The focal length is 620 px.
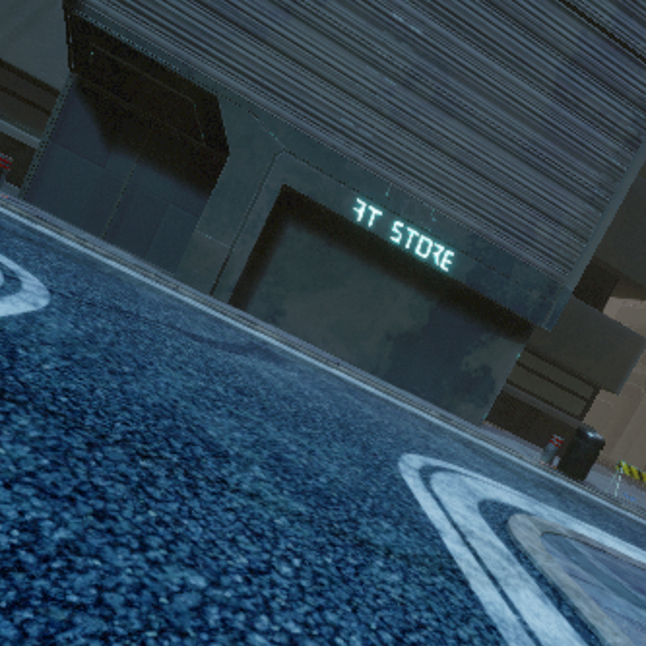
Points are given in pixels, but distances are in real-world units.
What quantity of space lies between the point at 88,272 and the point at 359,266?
16.7ft

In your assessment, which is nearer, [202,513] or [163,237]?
[202,513]

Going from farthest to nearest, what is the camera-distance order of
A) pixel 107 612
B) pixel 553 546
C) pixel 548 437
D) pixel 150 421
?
pixel 548 437 → pixel 553 546 → pixel 150 421 → pixel 107 612

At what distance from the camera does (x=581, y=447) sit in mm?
10630

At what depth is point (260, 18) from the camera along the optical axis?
1035 centimetres

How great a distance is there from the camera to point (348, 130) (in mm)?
10577

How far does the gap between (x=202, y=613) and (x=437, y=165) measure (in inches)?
391

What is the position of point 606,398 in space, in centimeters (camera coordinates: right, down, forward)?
(1955, 525, 4080)

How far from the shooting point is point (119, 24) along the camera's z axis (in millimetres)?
10217

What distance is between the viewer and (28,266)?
568 cm

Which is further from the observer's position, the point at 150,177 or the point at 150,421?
the point at 150,177

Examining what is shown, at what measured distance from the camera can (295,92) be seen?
10.5 metres

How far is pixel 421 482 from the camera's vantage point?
15.4 feet

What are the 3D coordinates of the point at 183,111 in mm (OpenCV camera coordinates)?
(-2176, -3296, 10824)

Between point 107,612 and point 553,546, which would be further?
point 553,546

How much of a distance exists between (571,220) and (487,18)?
351cm

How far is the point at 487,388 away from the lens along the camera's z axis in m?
11.4

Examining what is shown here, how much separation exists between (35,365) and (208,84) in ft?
26.7

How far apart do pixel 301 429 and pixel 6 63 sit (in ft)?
38.7

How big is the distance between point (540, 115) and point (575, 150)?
2.81 ft

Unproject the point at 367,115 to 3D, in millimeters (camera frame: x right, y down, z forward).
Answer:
(778, -3267, 10585)

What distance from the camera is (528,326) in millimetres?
11347

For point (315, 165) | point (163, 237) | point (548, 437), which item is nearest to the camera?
point (315, 165)
